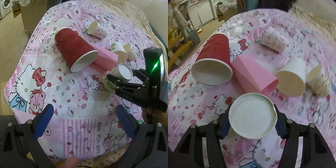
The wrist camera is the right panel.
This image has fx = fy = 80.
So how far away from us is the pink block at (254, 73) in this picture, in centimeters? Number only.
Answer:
13.4
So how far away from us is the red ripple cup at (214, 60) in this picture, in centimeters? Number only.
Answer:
11.4
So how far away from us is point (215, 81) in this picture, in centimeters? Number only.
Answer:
17.5
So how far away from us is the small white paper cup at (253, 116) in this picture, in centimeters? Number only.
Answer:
8.2
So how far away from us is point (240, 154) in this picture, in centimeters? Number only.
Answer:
10.9
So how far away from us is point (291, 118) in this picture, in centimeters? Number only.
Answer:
15.7
